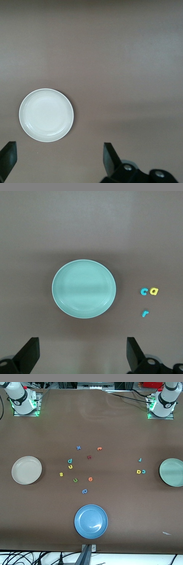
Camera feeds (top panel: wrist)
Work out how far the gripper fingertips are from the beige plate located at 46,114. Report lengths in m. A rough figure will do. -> 0.40
